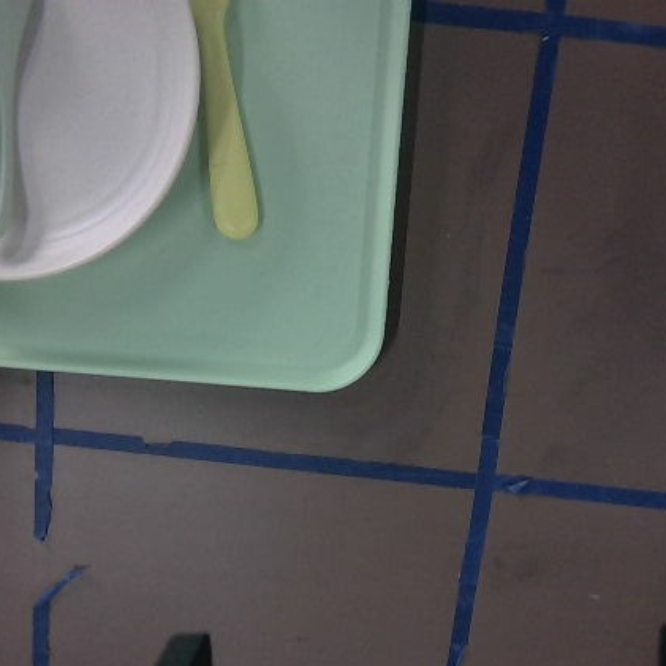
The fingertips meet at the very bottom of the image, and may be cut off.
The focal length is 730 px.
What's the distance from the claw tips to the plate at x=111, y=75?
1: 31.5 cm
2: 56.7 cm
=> 1
